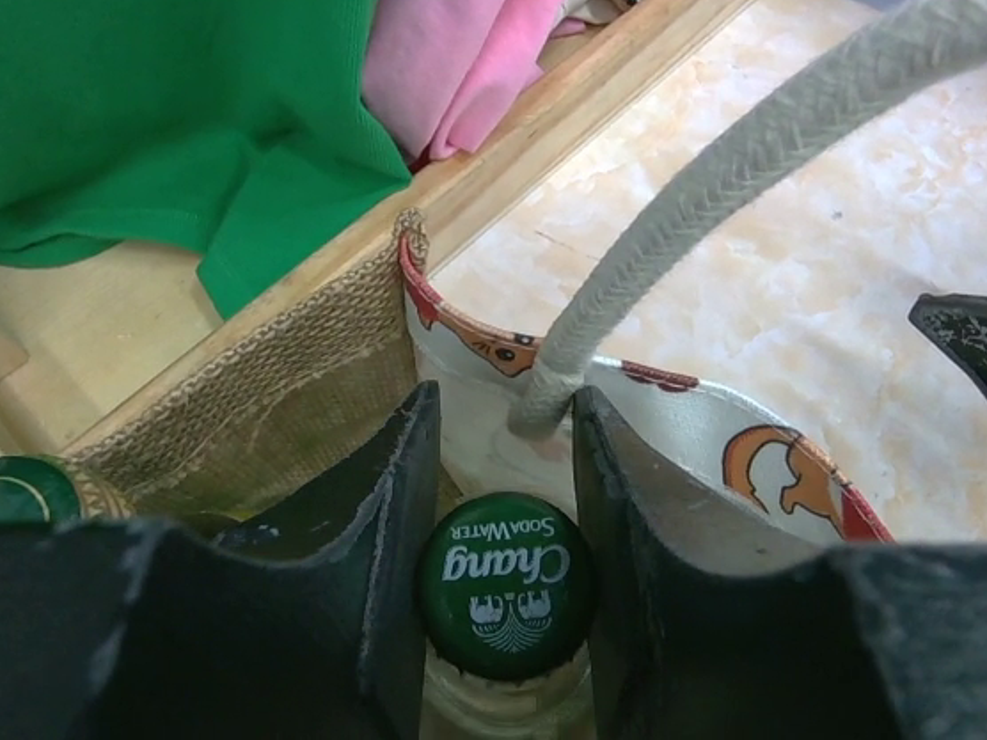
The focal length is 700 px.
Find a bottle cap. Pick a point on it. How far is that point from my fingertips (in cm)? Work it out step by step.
Where the fingertips would meet: at (510, 404), depth ≈ 14.9 cm
Bottle cap: at (506, 588), depth ≈ 9.4 cm
Forward = object depth - fingertip depth = 9.4 - 14.9 = -5.5 cm
Right of the fingertips ≈ -0.1 cm
Down from the fingertips ≈ 1.8 cm
Distance = √(forward² + right² + down²) = √((-5.5)² + (-0.1)² + 1.8²) = 5.8 cm
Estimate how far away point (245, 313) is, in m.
0.259
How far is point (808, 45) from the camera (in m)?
0.412
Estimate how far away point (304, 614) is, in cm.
4.9
